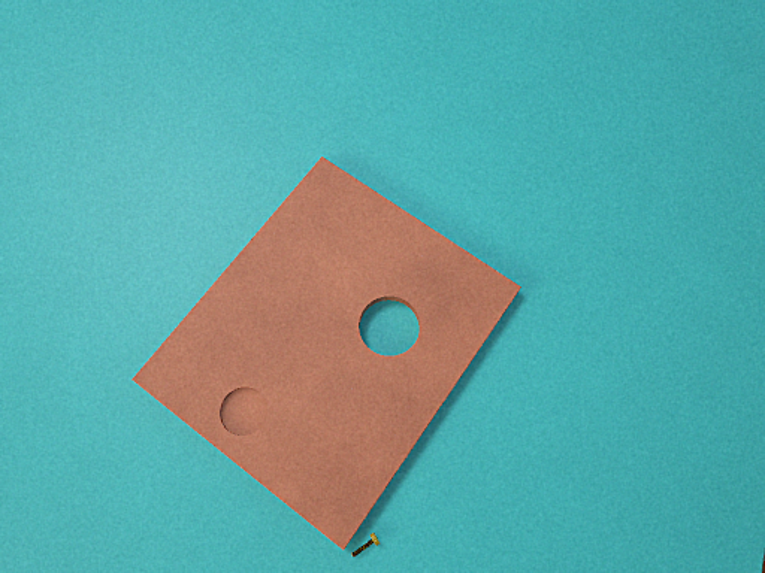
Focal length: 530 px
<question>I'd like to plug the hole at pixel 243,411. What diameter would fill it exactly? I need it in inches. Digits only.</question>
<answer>1</answer>
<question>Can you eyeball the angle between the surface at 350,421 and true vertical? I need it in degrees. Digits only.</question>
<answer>90</answer>
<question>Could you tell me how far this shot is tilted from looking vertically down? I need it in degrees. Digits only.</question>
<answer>17</answer>
